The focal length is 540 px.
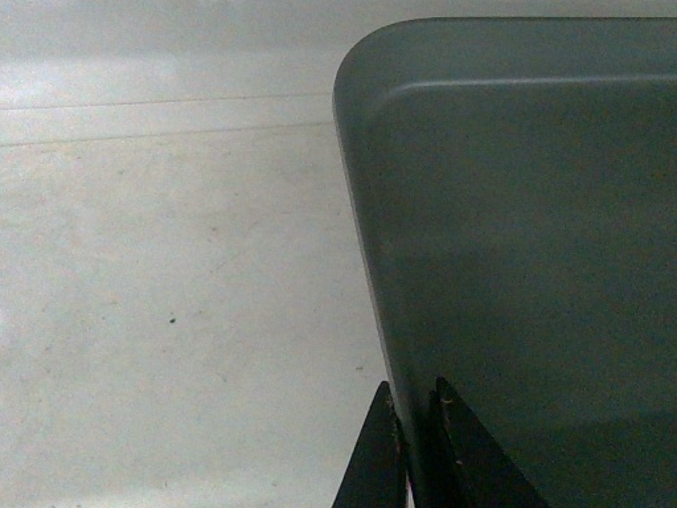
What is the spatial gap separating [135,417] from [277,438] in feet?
0.184

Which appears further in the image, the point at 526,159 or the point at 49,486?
the point at 49,486

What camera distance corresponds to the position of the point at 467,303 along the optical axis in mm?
116

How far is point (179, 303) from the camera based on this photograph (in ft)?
0.800

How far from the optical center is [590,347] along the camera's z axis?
11.1cm

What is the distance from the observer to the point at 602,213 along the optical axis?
0.445ft

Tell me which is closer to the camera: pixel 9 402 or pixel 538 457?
pixel 538 457

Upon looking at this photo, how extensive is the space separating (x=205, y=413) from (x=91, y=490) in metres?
0.046

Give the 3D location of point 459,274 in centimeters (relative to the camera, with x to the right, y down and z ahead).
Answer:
(2.8, 0.5, 12.1)

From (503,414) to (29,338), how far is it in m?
0.209

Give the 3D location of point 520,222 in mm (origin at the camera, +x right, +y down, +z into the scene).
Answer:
(45, -8, 132)

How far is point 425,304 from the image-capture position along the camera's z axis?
0.116m

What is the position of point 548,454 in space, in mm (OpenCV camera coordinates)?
(40, 38, 97)

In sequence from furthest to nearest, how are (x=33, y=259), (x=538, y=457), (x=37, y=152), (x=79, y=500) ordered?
1. (x=37, y=152)
2. (x=33, y=259)
3. (x=79, y=500)
4. (x=538, y=457)

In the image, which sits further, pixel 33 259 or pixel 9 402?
pixel 33 259

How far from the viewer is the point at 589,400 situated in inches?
4.09

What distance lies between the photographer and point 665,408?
0.104 metres

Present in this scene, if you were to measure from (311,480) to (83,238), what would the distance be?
0.545ft

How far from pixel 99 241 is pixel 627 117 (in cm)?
23.5

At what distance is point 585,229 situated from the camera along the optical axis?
0.132 metres

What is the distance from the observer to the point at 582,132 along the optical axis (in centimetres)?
15.4

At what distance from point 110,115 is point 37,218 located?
0.242 feet

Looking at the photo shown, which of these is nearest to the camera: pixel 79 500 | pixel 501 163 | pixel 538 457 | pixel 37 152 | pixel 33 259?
pixel 538 457
